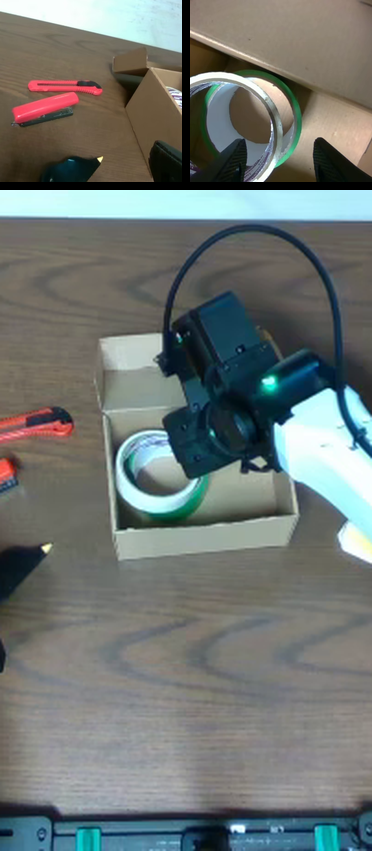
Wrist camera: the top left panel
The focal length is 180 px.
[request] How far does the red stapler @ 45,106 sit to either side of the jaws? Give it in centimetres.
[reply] 2.9 cm to the left
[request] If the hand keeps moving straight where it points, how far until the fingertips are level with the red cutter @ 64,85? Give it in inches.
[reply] 10.0 in
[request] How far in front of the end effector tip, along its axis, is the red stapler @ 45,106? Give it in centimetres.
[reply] 15.9 cm
